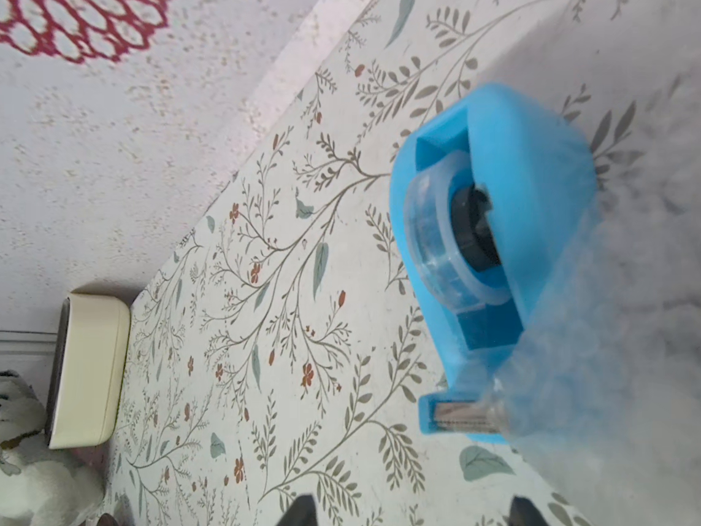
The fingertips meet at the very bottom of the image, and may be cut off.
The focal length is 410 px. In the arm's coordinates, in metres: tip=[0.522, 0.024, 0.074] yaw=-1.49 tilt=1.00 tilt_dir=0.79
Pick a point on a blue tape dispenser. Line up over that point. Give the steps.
Blue tape dispenser: at (492, 194)
Where the gripper would land: (540, 486)
Error right in the image ≈ 0.015 m, after correcting for the viewing angle (in raw pixels, the point is left of the landing spot)
Error up in the image ≈ 0.077 m
Image right, in the arm's axes = (cos(yaw), sin(yaw)) = (cos(-1.49), sin(-1.49)) = (0.081, -0.997)
Image up, in the arm's axes = (-sin(yaw), cos(yaw)) = (0.997, 0.081)
Move = error right × image right + error up × image up = 0.015 × (0.081, -0.997) + 0.077 × (0.997, 0.081) = (0.078, -0.009) m
Goal = tip + move = (0.522, 0.024) + (0.078, -0.009) = (0.600, 0.015) m
Length of the move = √(0.078² + (-0.009)²) = 0.079 m
Lined up before moving (within 0.02 m)? 0.079 ≥ 0.02, so no
